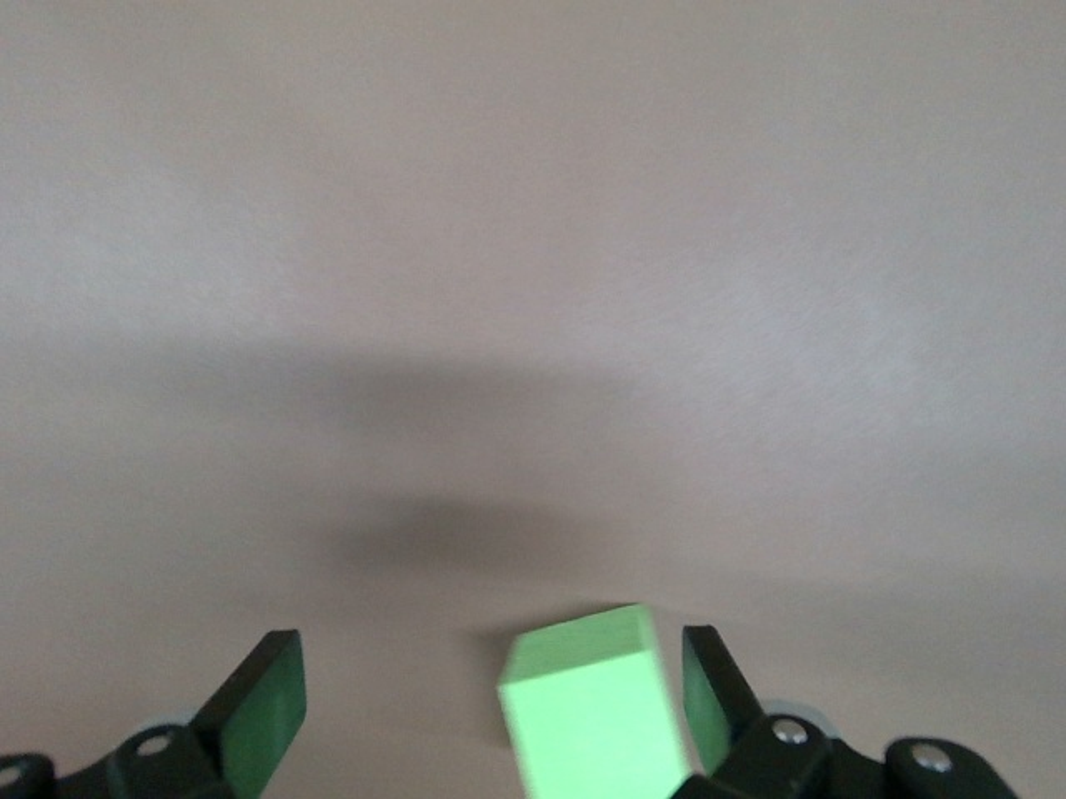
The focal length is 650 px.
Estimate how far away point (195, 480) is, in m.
0.32
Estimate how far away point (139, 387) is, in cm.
31.4
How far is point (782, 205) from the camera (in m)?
0.28
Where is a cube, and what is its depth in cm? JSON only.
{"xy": [590, 716], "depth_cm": 24.1}
